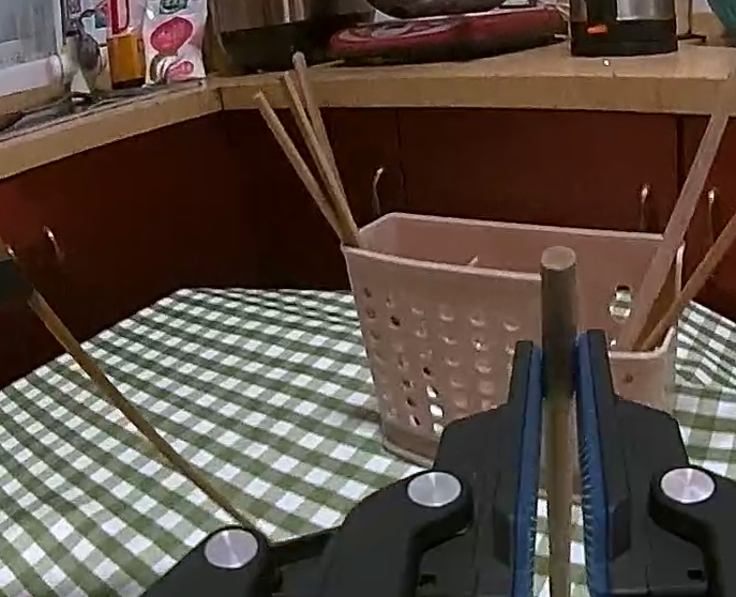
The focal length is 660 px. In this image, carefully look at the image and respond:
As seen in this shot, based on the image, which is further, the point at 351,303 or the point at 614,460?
the point at 351,303

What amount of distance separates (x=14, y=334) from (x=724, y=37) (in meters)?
1.167

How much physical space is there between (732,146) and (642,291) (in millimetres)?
354

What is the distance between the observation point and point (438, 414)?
39.3 centimetres

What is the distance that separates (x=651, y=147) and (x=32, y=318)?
818mm

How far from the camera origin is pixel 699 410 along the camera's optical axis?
39.7 cm

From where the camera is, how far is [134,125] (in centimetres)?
91.0

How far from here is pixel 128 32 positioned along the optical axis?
4.071ft

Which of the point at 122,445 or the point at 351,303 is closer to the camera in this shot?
the point at 122,445

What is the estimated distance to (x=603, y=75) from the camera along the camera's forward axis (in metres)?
0.623

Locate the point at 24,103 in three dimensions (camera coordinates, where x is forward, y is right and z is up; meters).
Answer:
(1.243, -0.773, 0.370)

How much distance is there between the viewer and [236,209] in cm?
110.6

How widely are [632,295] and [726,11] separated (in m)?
0.678

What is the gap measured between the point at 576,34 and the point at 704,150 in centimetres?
57.4

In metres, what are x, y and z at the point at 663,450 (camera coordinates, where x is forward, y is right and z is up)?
(0.081, 0.038, -0.022)

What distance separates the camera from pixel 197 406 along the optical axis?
0.527 m

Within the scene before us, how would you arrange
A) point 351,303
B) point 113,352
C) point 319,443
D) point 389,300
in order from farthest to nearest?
point 351,303
point 113,352
point 319,443
point 389,300

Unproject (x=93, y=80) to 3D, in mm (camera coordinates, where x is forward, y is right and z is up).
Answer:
(1281, -618, 428)

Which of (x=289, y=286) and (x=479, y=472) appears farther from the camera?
(x=289, y=286)

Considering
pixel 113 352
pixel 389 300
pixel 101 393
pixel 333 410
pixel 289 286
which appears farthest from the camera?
pixel 289 286

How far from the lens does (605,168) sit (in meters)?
0.668

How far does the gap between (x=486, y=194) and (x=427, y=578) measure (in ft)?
2.425

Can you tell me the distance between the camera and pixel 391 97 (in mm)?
798
